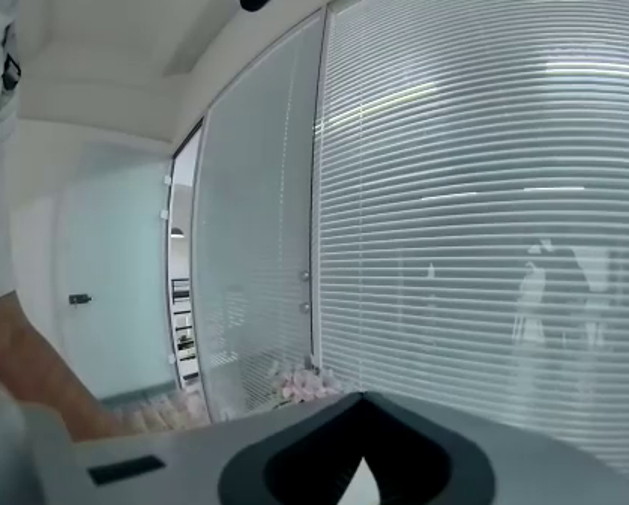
Quick one: depth of the surface at (367, 329) (inches)? Roughly is fine. Format: JSON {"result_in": 22}
Depth of the surface at (395, 262) from the viewer (inches)? Roughly is fine. Format: JSON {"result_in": 20}
What's the distance from my viewpoint to the surface at (550, 199) (inches)? Roughly is fine. Format: JSON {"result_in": 11}
What's the z-distance of the surface at (428, 399) from the camera (inches)? Roughly is fine. Format: JSON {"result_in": 17}
